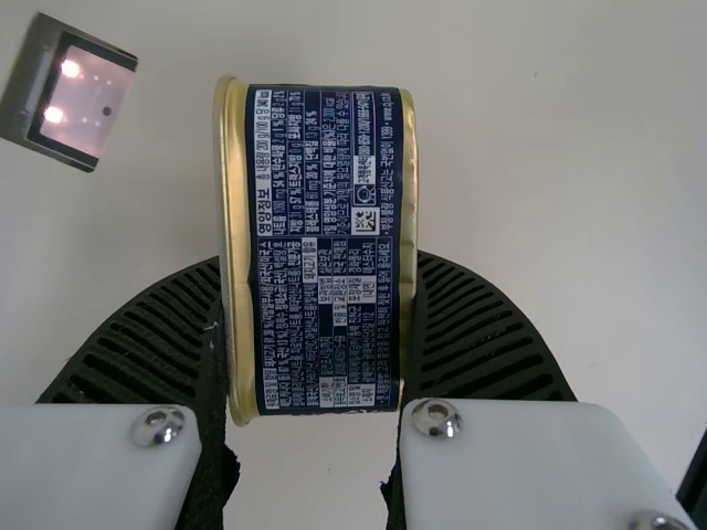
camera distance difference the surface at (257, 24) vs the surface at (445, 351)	0.127 m
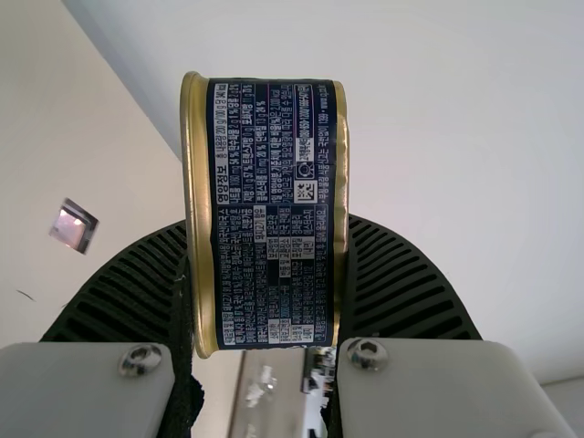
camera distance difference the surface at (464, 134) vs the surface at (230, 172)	0.503 m
